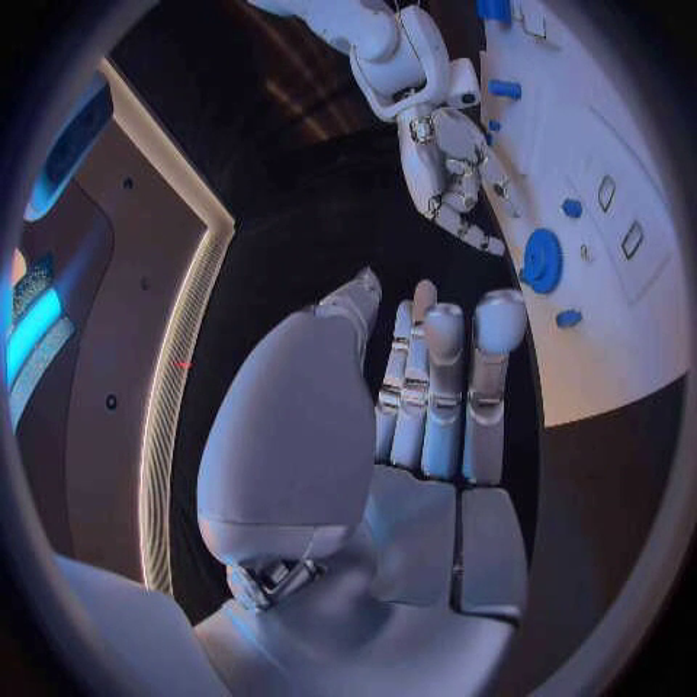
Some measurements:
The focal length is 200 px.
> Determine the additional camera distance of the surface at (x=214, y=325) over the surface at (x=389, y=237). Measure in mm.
Roughly 276 mm.
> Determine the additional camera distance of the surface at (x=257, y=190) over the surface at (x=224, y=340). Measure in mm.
Roughly 348 mm.
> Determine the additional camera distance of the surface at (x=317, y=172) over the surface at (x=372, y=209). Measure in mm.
Roughly 297 mm.
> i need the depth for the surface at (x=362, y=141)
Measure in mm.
Roughly 1079 mm.
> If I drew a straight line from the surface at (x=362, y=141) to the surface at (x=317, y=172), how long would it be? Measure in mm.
Roughly 375 mm.
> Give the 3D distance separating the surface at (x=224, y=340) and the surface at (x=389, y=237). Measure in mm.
Roughly 1032 mm.
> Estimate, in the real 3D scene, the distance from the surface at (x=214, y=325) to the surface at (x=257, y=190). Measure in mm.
Roughly 1012 mm.
